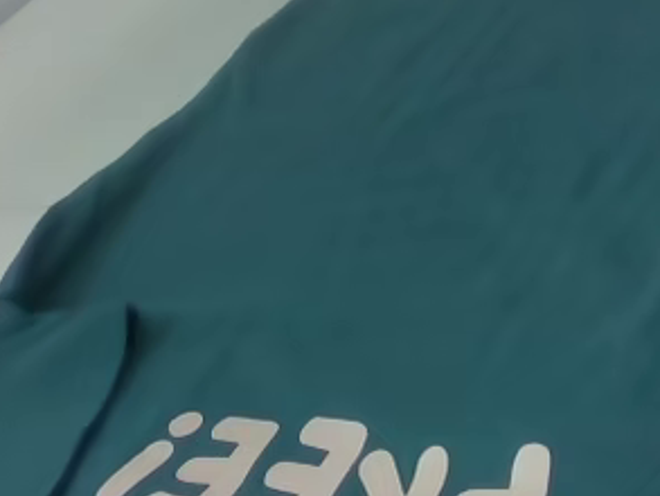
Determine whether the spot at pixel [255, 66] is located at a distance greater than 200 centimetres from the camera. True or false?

false

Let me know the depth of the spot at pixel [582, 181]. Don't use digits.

fifty-three centimetres

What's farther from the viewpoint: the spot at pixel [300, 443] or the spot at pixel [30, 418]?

the spot at pixel [30, 418]

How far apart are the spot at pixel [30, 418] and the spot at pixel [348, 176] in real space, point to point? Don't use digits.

eighteen centimetres

